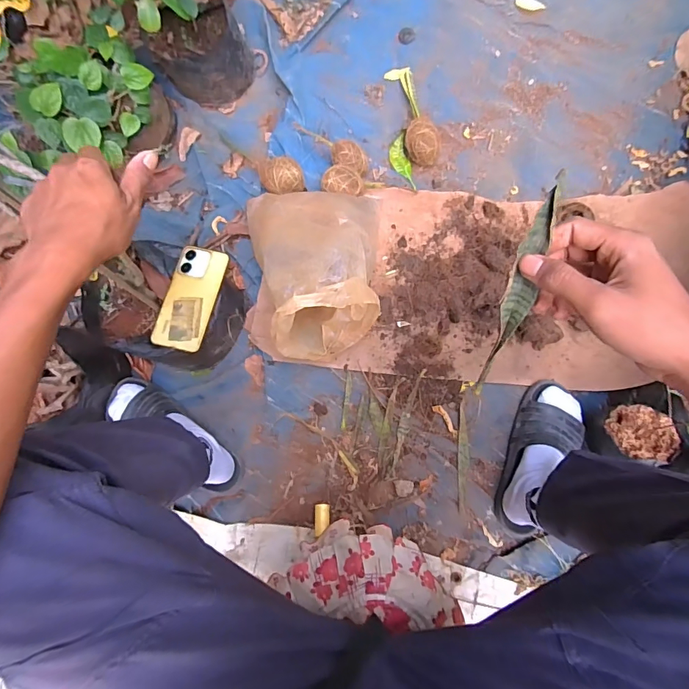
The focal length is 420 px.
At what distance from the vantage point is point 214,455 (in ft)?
2.174

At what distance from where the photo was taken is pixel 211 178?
0.835m

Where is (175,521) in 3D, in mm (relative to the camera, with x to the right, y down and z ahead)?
(-156, 164, 391)

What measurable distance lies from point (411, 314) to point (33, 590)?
0.654 m

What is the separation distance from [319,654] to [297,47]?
3.301 feet

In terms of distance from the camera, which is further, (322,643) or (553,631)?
(322,643)

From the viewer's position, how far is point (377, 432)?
777 mm

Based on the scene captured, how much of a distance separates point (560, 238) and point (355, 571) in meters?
0.459

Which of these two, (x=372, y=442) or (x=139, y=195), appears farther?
(x=372, y=442)

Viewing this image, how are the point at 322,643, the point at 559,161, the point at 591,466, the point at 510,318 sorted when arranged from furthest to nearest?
1. the point at 559,161
2. the point at 591,466
3. the point at 322,643
4. the point at 510,318

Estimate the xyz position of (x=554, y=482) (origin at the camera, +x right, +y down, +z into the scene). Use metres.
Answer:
(0.291, 0.192, 0.584)

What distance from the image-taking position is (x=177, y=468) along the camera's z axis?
524 mm

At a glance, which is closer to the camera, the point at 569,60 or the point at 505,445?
the point at 505,445

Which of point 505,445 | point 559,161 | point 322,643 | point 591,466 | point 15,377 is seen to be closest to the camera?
point 15,377

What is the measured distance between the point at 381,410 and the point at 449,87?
27.28 inches

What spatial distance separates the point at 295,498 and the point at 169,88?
841mm

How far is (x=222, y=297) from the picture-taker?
2.223 ft

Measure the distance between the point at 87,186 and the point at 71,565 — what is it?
278 millimetres

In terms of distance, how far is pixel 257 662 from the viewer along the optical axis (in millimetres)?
365

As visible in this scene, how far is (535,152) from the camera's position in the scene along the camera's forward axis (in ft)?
2.815

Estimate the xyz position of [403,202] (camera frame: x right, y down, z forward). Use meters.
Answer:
(0.117, -0.282, 0.836)

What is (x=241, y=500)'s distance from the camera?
2.434 feet

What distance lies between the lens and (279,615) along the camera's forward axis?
1.280 ft
